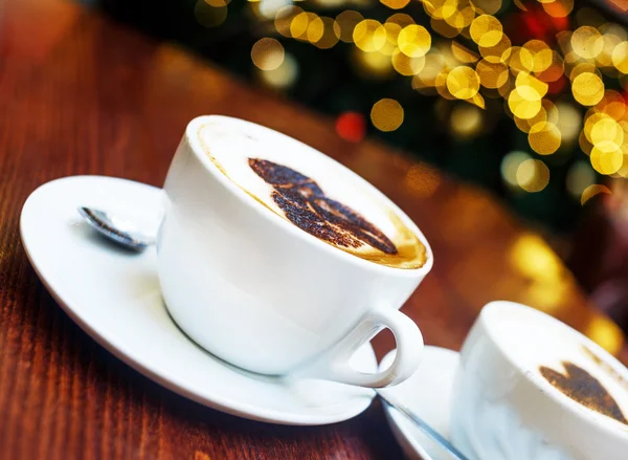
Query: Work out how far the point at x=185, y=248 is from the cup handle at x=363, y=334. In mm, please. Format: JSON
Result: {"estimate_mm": 74}
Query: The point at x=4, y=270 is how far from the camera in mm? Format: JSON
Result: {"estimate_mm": 357}
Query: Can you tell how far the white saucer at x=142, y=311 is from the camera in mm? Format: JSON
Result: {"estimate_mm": 366}
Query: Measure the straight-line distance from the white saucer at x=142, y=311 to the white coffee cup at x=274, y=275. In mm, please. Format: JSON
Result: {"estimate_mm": 55}
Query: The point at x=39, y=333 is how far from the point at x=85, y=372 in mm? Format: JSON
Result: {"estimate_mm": 23}
